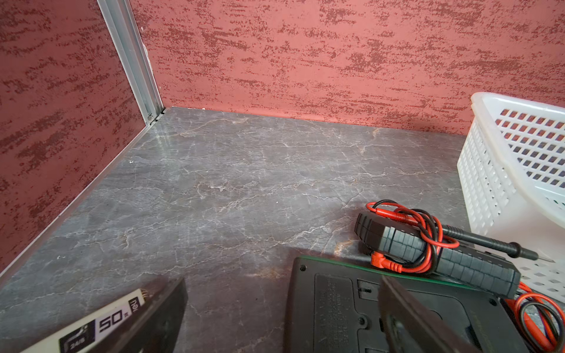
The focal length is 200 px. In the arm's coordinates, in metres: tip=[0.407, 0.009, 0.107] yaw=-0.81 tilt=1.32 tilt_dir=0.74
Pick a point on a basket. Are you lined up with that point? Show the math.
Basket: pixel (511, 163)
Going straight down, the gripper lands at: (270, 339)
Offset right in the image ≈ 0.195 m
Offset up in the image ≈ 0.093 m
Image right, in the arm's axes = (cos(yaw), sin(yaw)) = (cos(-0.81), sin(-0.81)) = (0.689, -0.724)
Image up, in the arm's axes = (-sin(yaw), cos(yaw)) = (0.724, 0.689)
Move = offset right · image right + offset up · image up = 0.195 · (0.689, -0.724) + 0.093 · (0.724, 0.689) = (0.202, -0.077) m
Goal = tip + move = (0.407, 0.009) + (0.202, -0.077) = (0.609, -0.068) m
Length of the move = √(0.202² + (-0.077)²) = 0.216 m
Lined up (within 0.02 m)? 0.216 ≥ 0.02, so no
